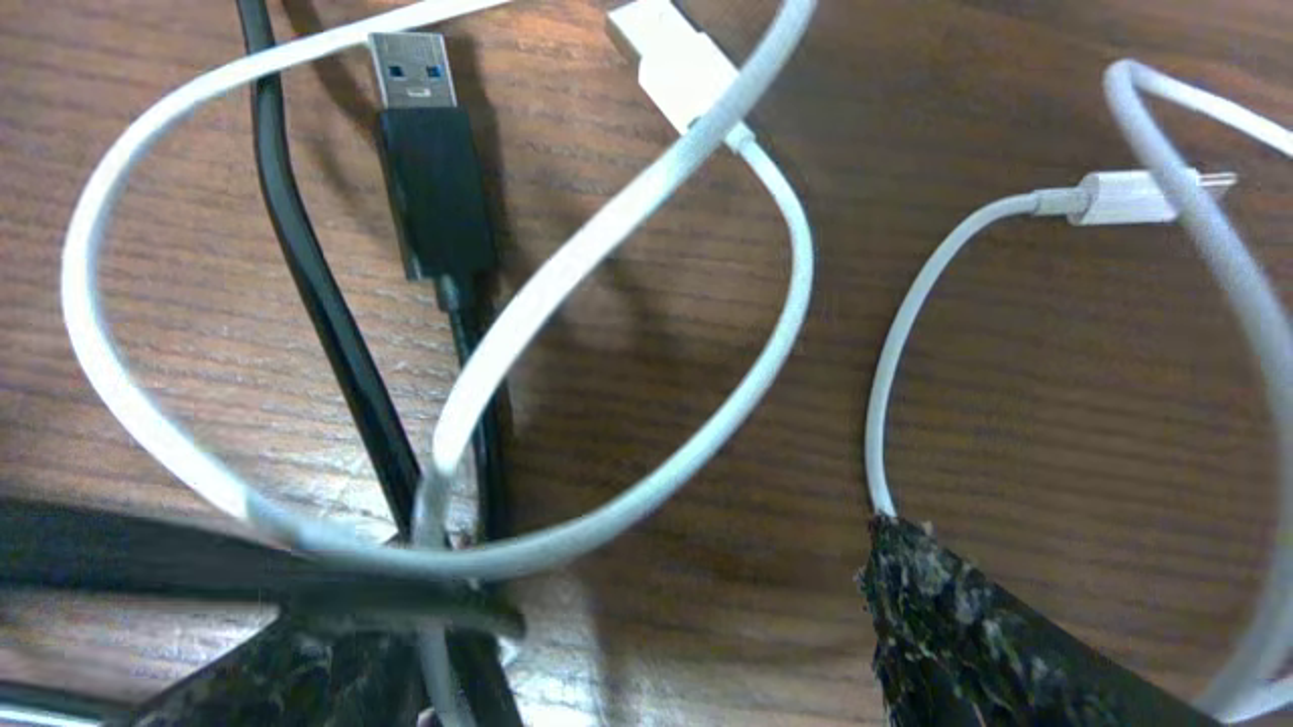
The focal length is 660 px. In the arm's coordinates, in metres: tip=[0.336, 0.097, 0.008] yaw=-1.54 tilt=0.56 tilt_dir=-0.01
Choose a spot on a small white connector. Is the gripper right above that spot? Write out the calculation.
Small white connector: pixel (1132, 196)
Spot straight below the gripper: (637, 577)
Offset right in the picture ≈ 0.090 m
Offset up in the picture ≈ 0.067 m
Picture right, in the arm's axes = (cos(yaw), sin(yaw)) = (cos(-1.54), sin(-1.54)) = (0.031, -1.000)
Picture up, in the arm's axes = (-sin(yaw), cos(yaw)) = (1.000, 0.031)
Move = offset right · picture right + offset up · picture up = 0.090 · (0.031, -1.000) + 0.067 · (1.000, 0.031) = (0.070, -0.088) m
Goal = tip + move = (0.336, 0.097) + (0.070, -0.088) = (0.406, 0.009) m
Length of the move = √(0.070² + (-0.088)²) = 0.112 m
Lined up (within 0.02 m)? 0.112 ≥ 0.02, so no
